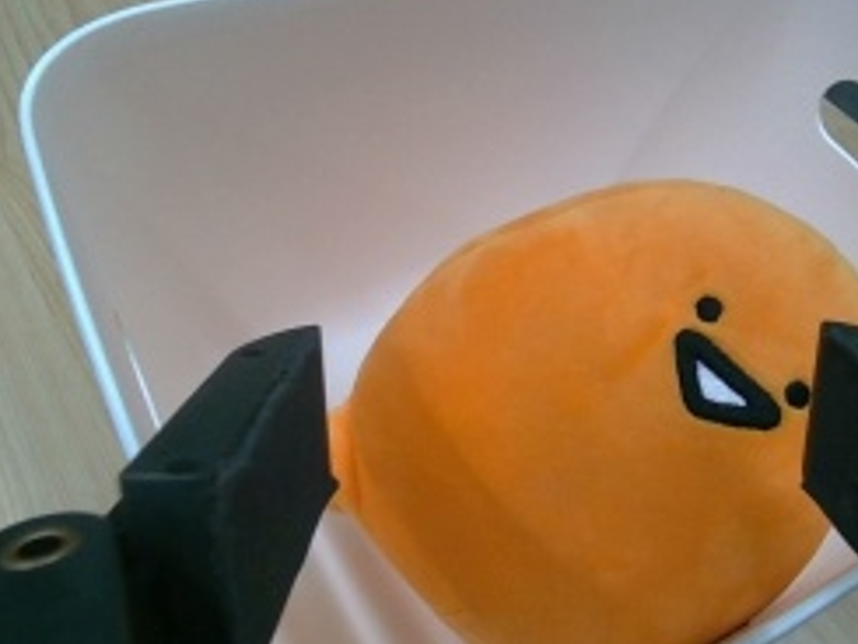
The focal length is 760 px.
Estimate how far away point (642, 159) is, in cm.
31.6
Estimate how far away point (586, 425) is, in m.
0.167
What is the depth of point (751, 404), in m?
0.164
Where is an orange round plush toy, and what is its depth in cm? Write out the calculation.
Location: (586, 439)
Endpoints: (432, 607), (811, 228)
Apparent span = sqrt((811 - 432)^2 + (607 - 228)^2) = 536 px
Physical span: about 12.9 cm
Distance = focal length * physical span / apparent span = 760 * 12.9 / 536 = 18.3 cm
